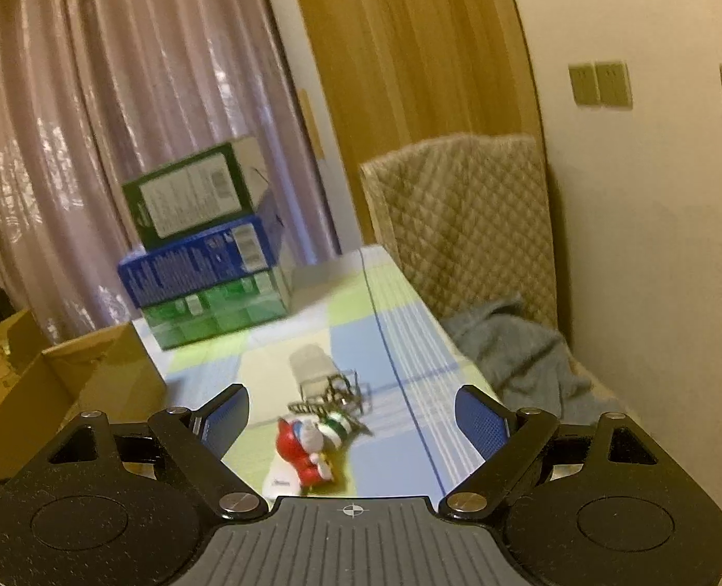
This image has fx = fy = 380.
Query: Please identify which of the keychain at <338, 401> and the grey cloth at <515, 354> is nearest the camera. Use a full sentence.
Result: Comparing the keychain at <338, 401> and the grey cloth at <515, 354>, the smaller distance from the camera belongs to the keychain.
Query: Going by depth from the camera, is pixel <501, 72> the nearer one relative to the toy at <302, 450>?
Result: no
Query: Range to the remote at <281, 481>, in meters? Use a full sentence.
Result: Relative to the camera, the remote at <281, 481> sits at a depth of 0.343 m.
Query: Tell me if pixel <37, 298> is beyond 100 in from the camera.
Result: no
